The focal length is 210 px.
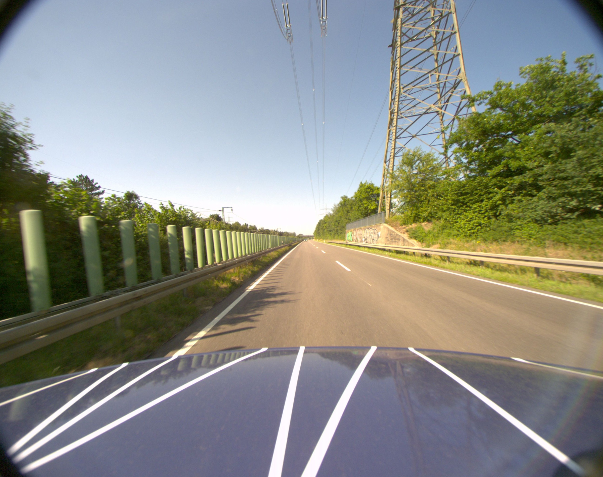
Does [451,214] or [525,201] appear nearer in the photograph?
[525,201]

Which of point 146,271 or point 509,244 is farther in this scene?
point 509,244

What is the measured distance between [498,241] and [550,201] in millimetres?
2591

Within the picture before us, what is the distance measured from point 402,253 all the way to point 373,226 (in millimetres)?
7288

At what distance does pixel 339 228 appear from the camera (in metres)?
61.7

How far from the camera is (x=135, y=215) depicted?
9.25 metres

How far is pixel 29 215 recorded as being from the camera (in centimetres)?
408

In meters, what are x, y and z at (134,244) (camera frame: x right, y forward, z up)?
(-5.69, 7.17, -0.12)

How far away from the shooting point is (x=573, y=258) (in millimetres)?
7674

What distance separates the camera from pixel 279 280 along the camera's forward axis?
8569mm

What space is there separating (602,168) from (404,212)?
1396cm

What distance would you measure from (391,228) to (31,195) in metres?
19.8

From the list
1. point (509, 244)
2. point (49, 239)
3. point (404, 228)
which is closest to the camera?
point (49, 239)

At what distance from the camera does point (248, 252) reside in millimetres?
11774

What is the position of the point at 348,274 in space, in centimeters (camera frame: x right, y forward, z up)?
(201, 935, -149)

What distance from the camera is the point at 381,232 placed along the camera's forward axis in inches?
784

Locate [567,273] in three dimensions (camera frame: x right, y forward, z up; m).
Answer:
(6.79, 5.43, -0.83)

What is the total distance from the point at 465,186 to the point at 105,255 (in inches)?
718

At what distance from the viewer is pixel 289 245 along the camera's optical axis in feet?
130

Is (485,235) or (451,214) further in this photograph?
(451,214)

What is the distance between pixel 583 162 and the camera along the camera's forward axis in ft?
24.6

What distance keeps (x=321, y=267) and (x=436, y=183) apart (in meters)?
13.7

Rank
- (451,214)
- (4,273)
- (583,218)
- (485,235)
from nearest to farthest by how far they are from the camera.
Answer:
(4,273), (583,218), (485,235), (451,214)
